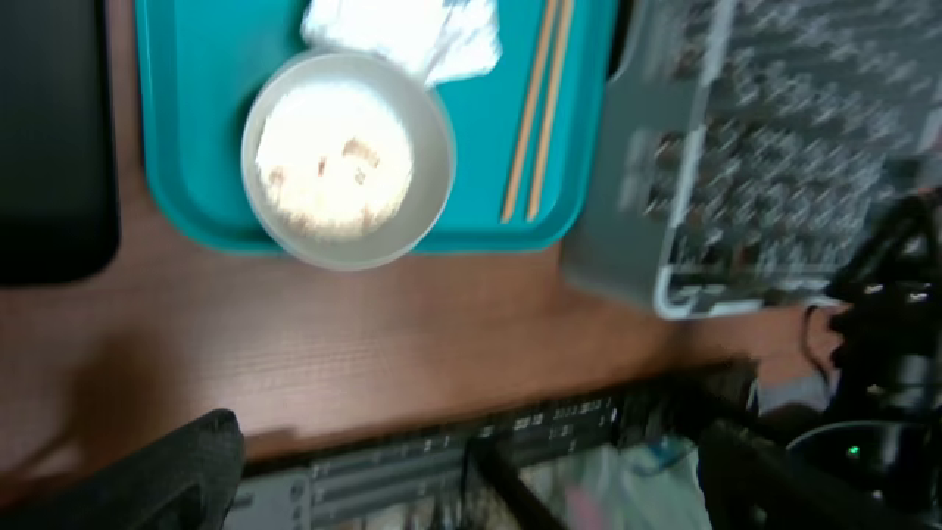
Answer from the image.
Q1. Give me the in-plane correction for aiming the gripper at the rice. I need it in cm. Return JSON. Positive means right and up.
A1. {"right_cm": -8.2, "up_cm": 1.0}

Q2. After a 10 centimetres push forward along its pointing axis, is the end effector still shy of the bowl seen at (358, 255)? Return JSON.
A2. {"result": true}

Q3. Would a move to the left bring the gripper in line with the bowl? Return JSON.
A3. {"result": true}

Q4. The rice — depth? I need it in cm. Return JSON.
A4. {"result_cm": 28.6}

